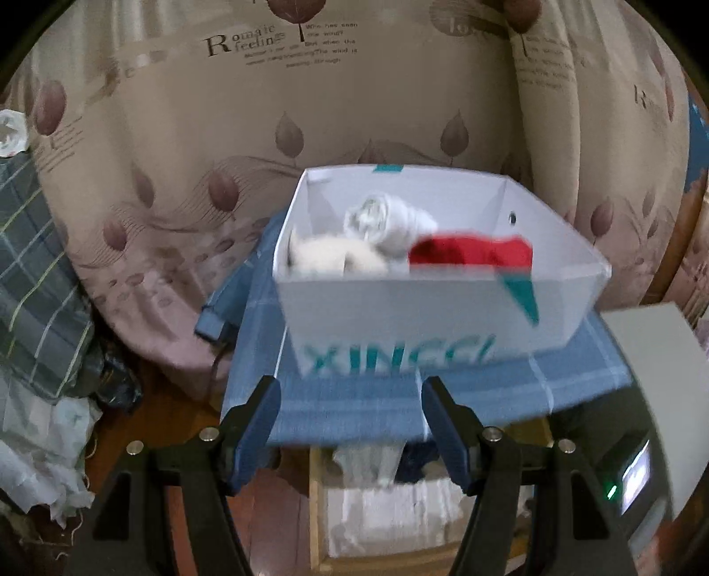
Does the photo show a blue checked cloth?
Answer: yes
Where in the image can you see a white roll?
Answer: column 386, row 222
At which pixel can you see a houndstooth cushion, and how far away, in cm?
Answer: No houndstooth cushion in view, so I can't say.
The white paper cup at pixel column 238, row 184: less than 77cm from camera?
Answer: I can't answer that: there isn't a white paper cup in the photo.
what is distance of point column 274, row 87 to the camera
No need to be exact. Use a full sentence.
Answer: The z-distance from the camera to point column 274, row 87 is 34cm.
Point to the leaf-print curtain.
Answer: column 222, row 133
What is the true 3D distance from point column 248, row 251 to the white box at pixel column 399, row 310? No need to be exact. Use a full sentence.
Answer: Point column 248, row 251 and the white box at pixel column 399, row 310 are 46cm apart.
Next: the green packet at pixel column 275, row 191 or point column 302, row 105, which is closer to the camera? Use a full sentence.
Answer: I'd need a view that shows the green packet, and this one doesn't.
